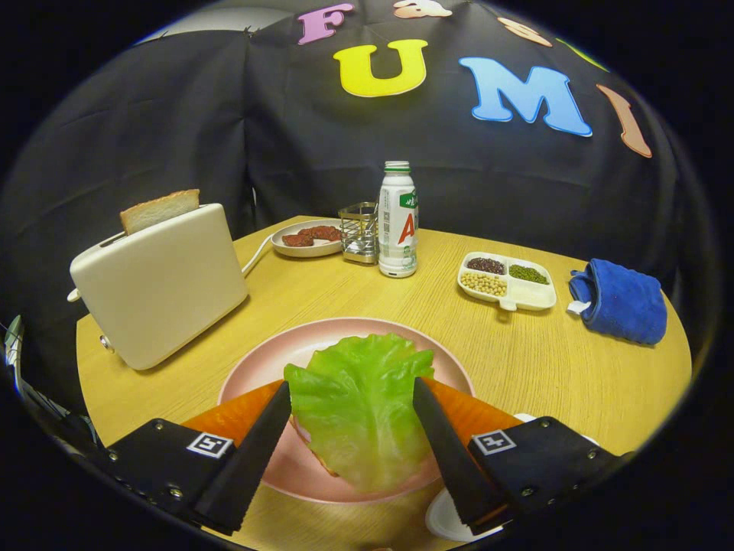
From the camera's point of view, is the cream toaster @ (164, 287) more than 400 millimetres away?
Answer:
No.
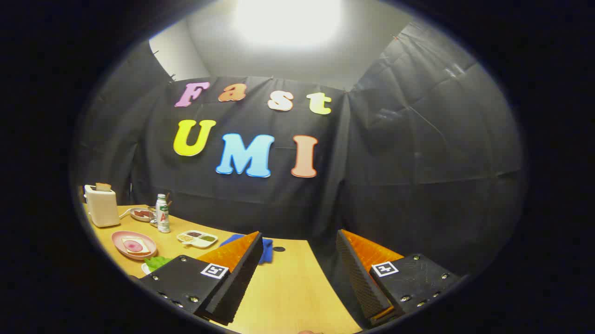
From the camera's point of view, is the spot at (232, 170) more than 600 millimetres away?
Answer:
Yes.
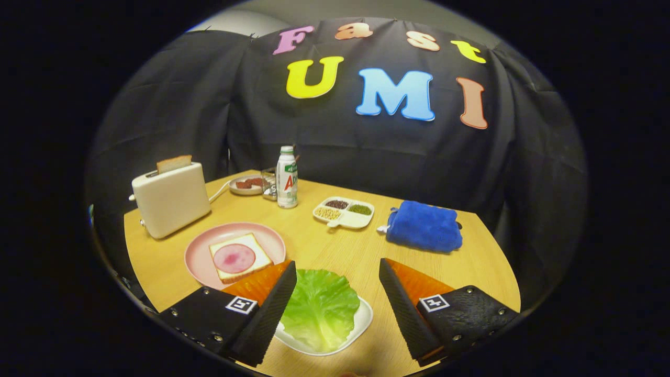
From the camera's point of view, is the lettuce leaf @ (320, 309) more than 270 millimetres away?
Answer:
No.
